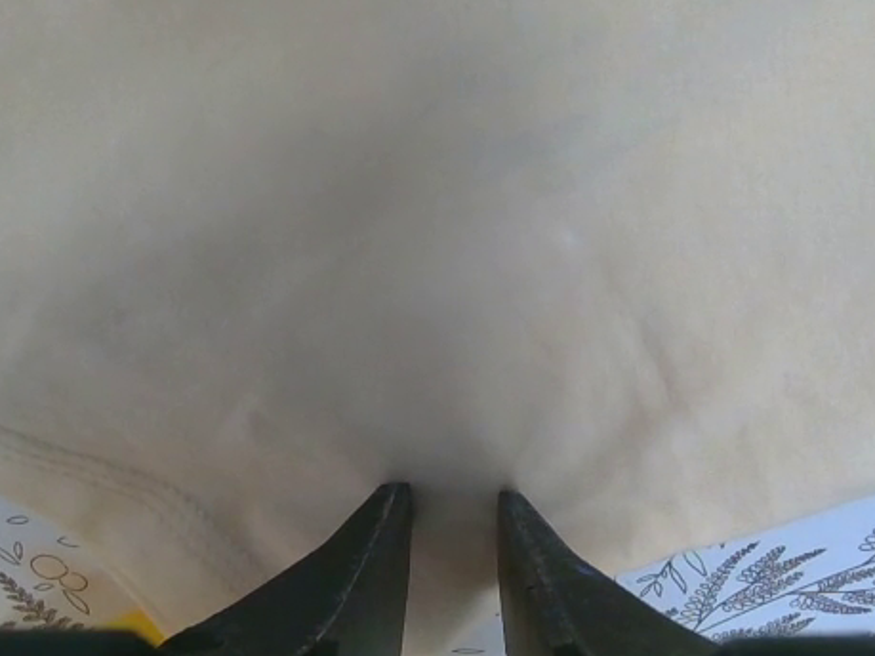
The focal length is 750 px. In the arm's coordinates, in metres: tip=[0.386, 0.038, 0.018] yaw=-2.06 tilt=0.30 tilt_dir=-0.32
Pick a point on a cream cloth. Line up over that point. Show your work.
Cream cloth: at (683, 245)
Going straight down, the gripper lands at: (451, 503)
Gap right in the image: about 0.037 m
Gap up in the image: about 0.055 m
Image right, in the arm's axes = (cos(yaw), sin(yaw)) = (cos(-2.06), sin(-2.06)) = (-0.470, -0.883)
Image up, in the arm's axes = (-sin(yaw), cos(yaw)) = (0.883, -0.470)
Move = gap right * image right + gap up * image up = 0.037 * (-0.470, -0.883) + 0.055 * (0.883, -0.470) = (0.031, -0.059) m
Goal = tip + move = (0.386, 0.038) + (0.031, -0.059) = (0.417, -0.021) m
Length of the move = sqrt(0.031^2 + (-0.059)^2) = 0.067 m
Lined up already (within 0.02 m)? 0.067 >= 0.02, so no
